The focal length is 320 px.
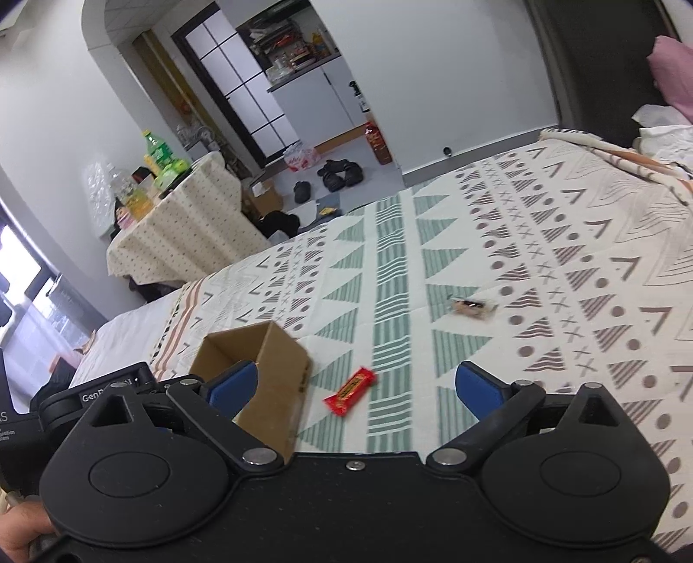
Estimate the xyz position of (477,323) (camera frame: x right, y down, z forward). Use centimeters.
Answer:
(14.6, 4.8, 36.9)

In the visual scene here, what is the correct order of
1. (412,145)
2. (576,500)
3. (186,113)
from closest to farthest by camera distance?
(576,500), (412,145), (186,113)

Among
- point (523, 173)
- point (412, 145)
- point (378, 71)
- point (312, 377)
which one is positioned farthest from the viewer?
point (412, 145)

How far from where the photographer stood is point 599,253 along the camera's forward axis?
32.8cm

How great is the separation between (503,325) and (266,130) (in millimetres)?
3371

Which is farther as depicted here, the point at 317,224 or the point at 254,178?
the point at 254,178

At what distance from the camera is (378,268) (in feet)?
1.773

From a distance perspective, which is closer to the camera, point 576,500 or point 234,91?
point 576,500

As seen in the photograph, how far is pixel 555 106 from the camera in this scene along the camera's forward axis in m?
1.228

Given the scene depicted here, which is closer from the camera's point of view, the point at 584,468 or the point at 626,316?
the point at 584,468

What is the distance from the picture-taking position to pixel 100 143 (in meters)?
1.340

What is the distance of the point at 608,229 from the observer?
338 millimetres

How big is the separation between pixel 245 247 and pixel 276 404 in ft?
2.700

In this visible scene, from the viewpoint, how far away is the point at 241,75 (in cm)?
260.5

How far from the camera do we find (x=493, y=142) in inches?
56.57

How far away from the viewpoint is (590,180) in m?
0.399

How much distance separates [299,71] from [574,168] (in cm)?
249.2

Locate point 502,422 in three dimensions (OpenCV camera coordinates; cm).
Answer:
(3.7, 3.5, 7.0)

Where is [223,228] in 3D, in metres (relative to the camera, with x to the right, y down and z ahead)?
(-0.451, -0.190, 1.023)

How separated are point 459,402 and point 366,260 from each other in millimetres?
324

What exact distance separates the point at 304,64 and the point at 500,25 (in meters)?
1.813

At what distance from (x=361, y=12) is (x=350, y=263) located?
1245 millimetres

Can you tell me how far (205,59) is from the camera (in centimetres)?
244.5
